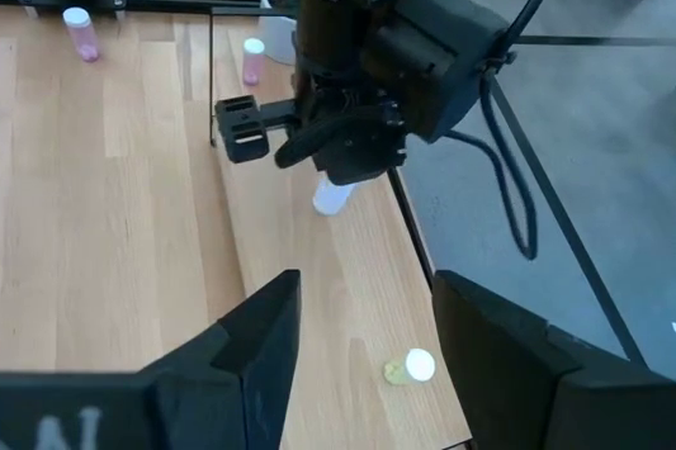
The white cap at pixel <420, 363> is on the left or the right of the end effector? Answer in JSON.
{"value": "right"}

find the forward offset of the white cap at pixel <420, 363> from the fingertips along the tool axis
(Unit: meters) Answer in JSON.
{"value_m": 0.187}

